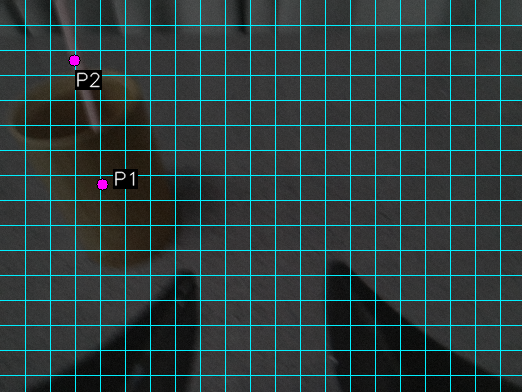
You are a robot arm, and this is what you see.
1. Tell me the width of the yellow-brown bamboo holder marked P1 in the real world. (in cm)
7.6
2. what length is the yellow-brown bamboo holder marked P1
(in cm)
14.7
